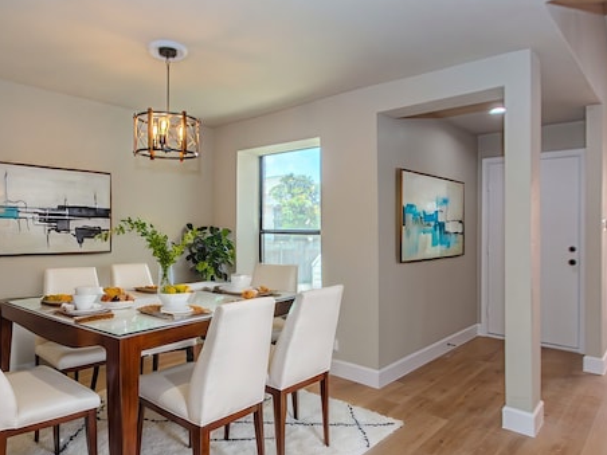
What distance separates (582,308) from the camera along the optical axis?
4.56m

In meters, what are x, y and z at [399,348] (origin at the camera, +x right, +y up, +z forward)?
(0.79, -1.00, 3.72)

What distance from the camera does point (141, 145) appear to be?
353 centimetres

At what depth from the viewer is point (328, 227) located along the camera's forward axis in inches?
148

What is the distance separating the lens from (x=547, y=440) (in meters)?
2.65

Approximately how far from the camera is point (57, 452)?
224cm

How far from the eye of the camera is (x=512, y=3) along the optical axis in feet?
7.31

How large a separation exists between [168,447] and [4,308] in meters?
1.20

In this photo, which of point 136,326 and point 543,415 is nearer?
point 136,326

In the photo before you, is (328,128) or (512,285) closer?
(512,285)

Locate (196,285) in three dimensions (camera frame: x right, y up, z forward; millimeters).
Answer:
(-757, -407, 3060)

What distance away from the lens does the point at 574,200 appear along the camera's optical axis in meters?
4.58

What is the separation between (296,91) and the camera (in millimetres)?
3544

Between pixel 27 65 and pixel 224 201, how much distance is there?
86.8 inches

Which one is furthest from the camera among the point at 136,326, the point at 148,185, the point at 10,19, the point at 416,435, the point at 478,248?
the point at 478,248

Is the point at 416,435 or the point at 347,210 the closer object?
the point at 416,435

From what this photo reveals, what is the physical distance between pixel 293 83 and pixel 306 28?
2.97 feet

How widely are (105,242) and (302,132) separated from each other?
198 cm

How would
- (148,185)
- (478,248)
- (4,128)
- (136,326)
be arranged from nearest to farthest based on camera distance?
(136,326), (4,128), (148,185), (478,248)

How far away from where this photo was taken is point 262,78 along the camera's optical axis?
3201 millimetres

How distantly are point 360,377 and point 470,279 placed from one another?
2142mm

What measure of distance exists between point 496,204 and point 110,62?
4186mm

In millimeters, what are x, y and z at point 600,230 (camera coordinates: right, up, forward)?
(2432, -24, 3822)
